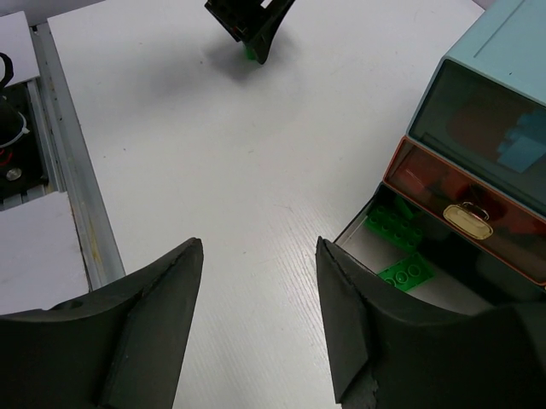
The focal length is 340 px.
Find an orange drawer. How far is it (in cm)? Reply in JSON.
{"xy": [499, 226], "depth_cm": 27.0}
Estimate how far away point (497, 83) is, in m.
0.19
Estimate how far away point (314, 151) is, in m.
0.46
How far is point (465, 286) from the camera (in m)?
0.37
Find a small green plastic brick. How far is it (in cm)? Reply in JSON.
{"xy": [410, 272], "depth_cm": 36.3}
